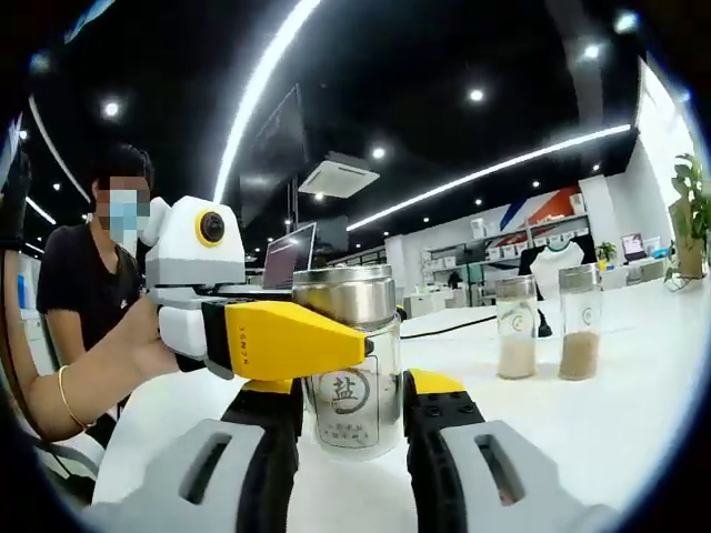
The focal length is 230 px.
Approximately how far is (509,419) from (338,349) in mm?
191

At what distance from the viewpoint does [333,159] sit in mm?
2825

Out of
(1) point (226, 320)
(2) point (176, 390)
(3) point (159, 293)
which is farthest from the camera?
(2) point (176, 390)

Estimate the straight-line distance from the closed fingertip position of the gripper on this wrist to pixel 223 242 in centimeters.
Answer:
13.1

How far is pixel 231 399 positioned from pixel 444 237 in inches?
217.80

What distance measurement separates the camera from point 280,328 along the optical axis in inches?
2.59

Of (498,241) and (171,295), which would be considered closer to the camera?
(171,295)

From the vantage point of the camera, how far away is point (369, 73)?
1693mm

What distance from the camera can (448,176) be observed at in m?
3.749

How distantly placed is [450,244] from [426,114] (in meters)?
3.389

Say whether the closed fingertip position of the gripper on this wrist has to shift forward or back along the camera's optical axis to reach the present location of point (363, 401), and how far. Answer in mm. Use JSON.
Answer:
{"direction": "back", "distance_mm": 50}

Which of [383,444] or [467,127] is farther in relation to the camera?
[467,127]

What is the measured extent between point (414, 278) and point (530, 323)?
561.3 cm

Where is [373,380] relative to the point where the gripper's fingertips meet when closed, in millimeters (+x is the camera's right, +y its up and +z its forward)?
(-4, 13, -48)

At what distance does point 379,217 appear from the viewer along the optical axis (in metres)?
5.015

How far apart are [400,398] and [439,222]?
18.731 ft

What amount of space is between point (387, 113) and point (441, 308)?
9.294ft

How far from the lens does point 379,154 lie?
10.050 ft

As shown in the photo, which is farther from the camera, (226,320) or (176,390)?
(176,390)

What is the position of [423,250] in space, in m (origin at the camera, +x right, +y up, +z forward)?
(1.661, 0.382, 5.382)

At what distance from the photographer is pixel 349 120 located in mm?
2381

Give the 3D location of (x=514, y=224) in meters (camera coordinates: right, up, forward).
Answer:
(3.492, 0.903, 4.156)

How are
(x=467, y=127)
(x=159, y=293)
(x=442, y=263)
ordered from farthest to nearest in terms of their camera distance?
1. (x=442, y=263)
2. (x=467, y=127)
3. (x=159, y=293)

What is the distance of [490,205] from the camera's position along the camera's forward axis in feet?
14.726

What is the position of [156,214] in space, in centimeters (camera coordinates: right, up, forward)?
(-13.9, 3.6, 11.9)

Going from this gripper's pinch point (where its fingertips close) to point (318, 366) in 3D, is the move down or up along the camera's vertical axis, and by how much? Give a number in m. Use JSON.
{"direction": "up", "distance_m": 0.026}

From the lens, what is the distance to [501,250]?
14.072ft
